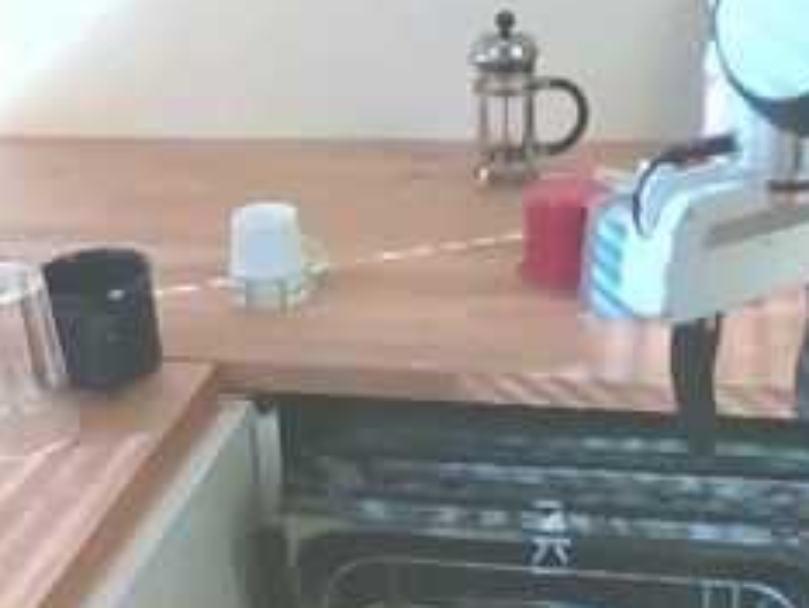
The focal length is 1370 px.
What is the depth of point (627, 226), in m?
0.747
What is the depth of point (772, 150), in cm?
72.5
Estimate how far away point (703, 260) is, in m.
0.742
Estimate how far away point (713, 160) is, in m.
0.741
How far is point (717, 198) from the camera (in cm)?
73.2
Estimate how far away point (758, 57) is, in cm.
60.1
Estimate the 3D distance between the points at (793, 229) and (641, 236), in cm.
9.8
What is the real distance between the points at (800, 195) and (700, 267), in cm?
6.8
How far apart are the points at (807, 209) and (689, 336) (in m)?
0.097
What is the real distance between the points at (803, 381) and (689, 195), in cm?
19.0
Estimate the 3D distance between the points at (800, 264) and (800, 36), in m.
0.225
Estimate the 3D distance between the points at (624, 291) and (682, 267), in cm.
3.6
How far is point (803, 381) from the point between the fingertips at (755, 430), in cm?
4.5
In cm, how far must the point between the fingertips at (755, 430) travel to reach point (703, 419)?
5.8
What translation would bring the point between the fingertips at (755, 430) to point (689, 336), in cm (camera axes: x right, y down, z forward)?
-5.7, -5.8, -5.8
